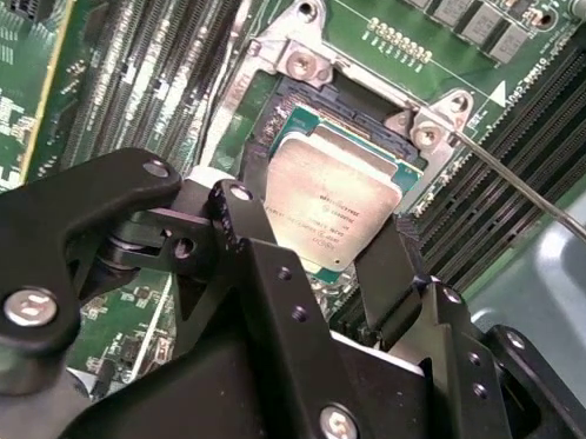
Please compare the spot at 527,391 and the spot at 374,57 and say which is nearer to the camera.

Closer: the spot at 527,391

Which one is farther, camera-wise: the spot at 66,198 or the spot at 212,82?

The spot at 212,82, by depth.

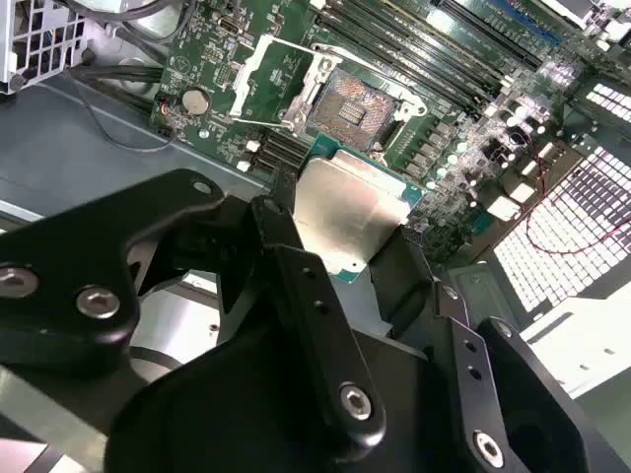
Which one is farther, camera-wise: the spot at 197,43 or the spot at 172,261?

The spot at 197,43, by depth.

